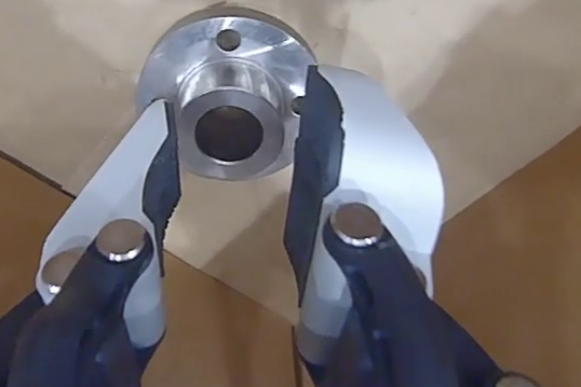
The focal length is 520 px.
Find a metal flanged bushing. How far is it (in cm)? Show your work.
Position in the image: (232, 71)
Edges: (201, 175), (242, 7)
Span in pixels = sqrt((242 - 201)**2 + (175 - 7)**2) = 173 px
Actual span ~ 4.8 cm
Depth = focal length * actual span / span in pixels = 520 * 4.8 / 173 = 14.4 cm
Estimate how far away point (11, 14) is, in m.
0.149
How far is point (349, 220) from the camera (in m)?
0.089
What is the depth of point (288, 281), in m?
0.210
